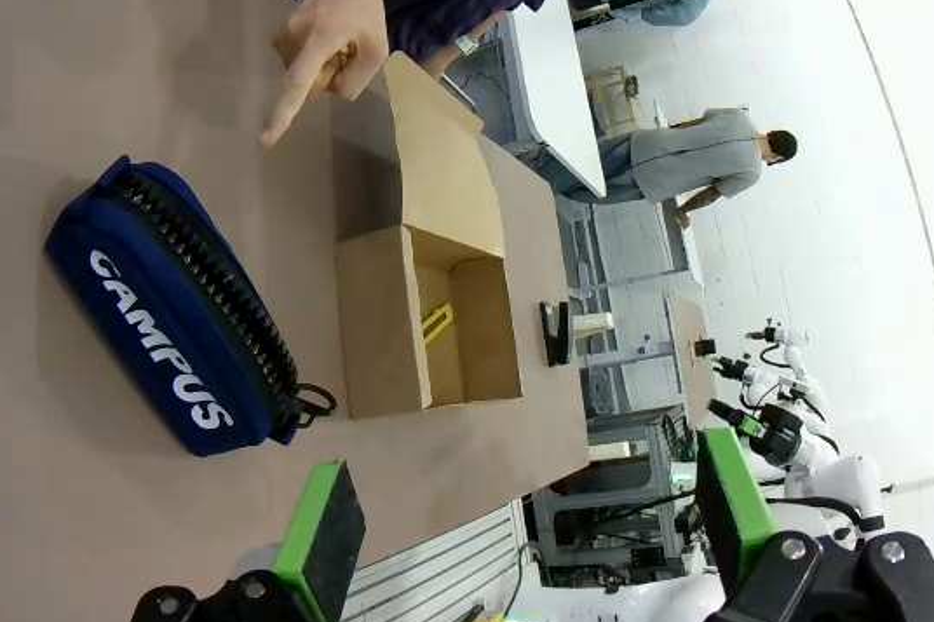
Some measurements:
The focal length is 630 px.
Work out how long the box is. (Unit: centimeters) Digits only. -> 41.2
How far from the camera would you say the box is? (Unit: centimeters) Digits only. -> 62.4
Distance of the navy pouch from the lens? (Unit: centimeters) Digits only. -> 31.5
